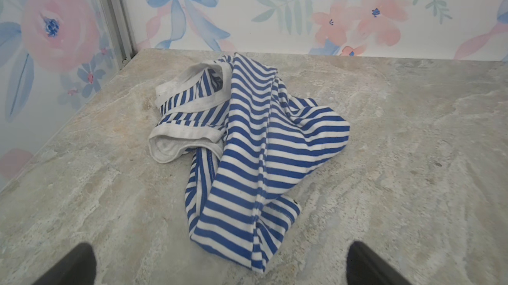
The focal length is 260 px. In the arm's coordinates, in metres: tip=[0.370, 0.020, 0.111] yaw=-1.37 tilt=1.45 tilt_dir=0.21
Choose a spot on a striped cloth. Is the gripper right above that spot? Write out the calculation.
Striped cloth: at (258, 135)
Going straight down, the gripper lands: below the image
Gap right in the image ≈ 0.030 m
Gap up in the image ≈ 0.114 m
Image right, in the arm's axes = (cos(yaw), sin(yaw)) = (cos(-1.37), sin(-1.37)) = (0.199, -0.980)
Image up, in the arm's axes = (-sin(yaw), cos(yaw)) = (0.980, 0.199)
Move = gap right × image right + gap up × image up = 0.030 × (0.199, -0.980) + 0.114 × (0.980, 0.199) = (0.118, -0.007) m
Target = tip + move = (0.370, 0.020) + (0.118, -0.007) = (0.488, 0.013) m
Distance to move = √(0.118² + (-0.007)²) = 0.118 m
Lined up (within 0.02 m)? 0.118 ≥ 0.02, so no
